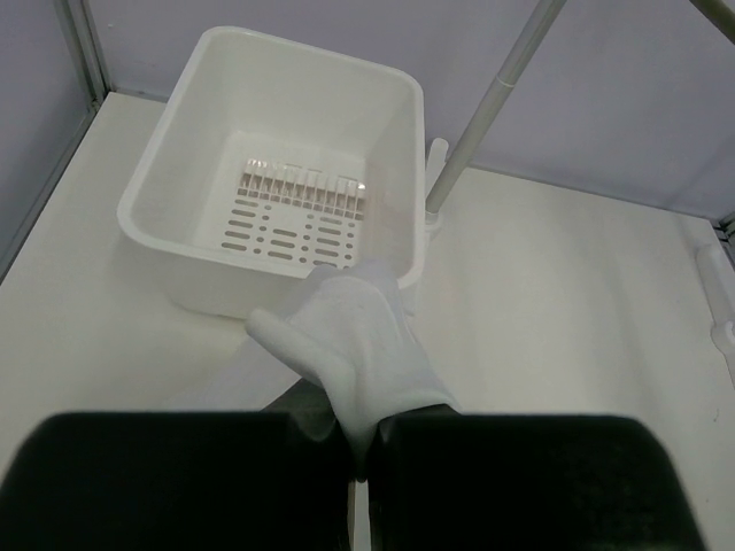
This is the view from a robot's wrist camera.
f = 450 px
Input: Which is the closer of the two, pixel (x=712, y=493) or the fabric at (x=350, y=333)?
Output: I'd say the fabric at (x=350, y=333).
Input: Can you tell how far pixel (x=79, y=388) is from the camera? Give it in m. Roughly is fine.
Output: Depth: 0.45 m.
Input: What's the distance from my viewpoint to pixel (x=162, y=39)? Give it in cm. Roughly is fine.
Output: Its depth is about 63 cm.
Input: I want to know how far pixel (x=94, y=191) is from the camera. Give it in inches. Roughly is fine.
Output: 23 in from the camera.
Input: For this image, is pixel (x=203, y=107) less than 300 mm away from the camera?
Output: No.
